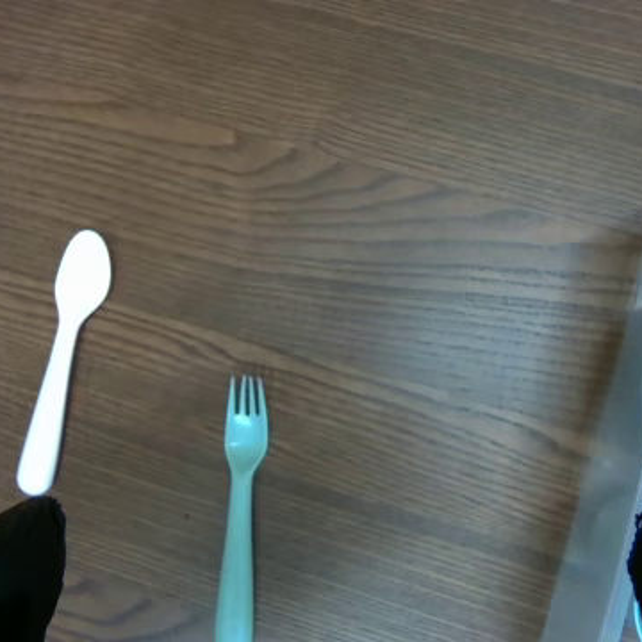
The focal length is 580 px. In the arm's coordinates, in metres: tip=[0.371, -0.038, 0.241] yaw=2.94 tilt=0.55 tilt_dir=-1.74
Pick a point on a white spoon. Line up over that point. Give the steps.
White spoon: pixel (84, 270)
Spot straight below the gripper: (359, 420)
Offset right in the image ≈ -0.166 m
Offset up in the image ≈ 0.088 m
Image right, in the arm's axes = (cos(yaw), sin(yaw)) = (cos(2.94), sin(2.94)) = (-0.980, 0.200)
Image up, in the arm's axes = (-sin(yaw), cos(yaw)) = (-0.200, -0.980)
Move = offset right * image right + offset up * image up = -0.166 * (-0.980, 0.200) + 0.088 * (-0.200, -0.980) = (0.145, -0.119) m
Goal = tip + move = (0.371, -0.038) + (0.145, -0.119) = (0.516, -0.157) m
Distance to move = sqrt(0.145^2 + (-0.119)^2) = 0.188 m
Lined up to begin with (within 0.02 m)? 0.188 >= 0.02, so no
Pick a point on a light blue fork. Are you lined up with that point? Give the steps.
Light blue fork: pixel (246, 419)
Spot straight below the gripper: (359, 420)
Offset right in the image ≈ -0.065 m
Offset up in the image ≈ 0.000 m
Image right, in the arm's axes = (cos(yaw), sin(yaw)) = (cos(2.94), sin(2.94)) = (-0.980, 0.200)
Image up, in the arm's axes = (-sin(yaw), cos(yaw)) = (-0.200, -0.980)
Move = offset right * image right + offset up * image up = -0.065 * (-0.980, 0.200) + 0.000 * (-0.200, -0.980) = (0.064, -0.013) m
Goal = tip + move = (0.371, -0.038) + (0.064, -0.013) = (0.435, -0.051) m
Distance to move = sqrt(0.064^2 + (-0.013)^2) = 0.065 m
Lined up (within 0.02 m)? 0.065 >= 0.02, so no
